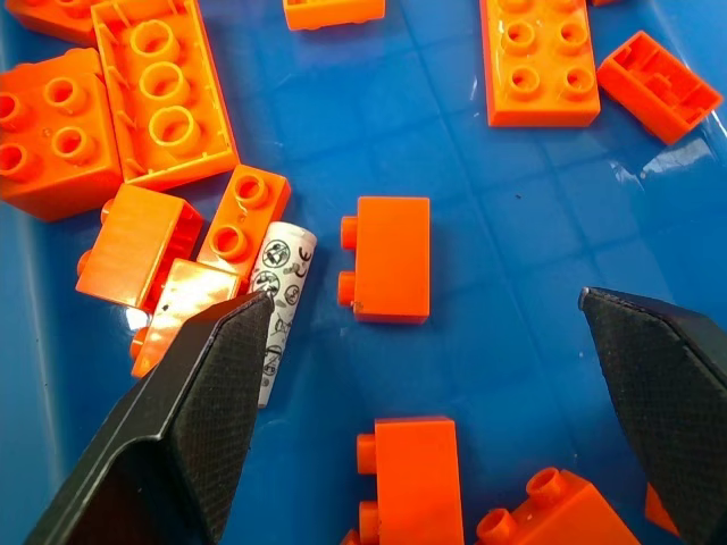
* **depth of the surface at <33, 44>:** 13.2 cm
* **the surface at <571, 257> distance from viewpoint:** 12.6 cm
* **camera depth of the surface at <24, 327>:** 11.0 cm
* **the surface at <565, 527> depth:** 9.3 cm
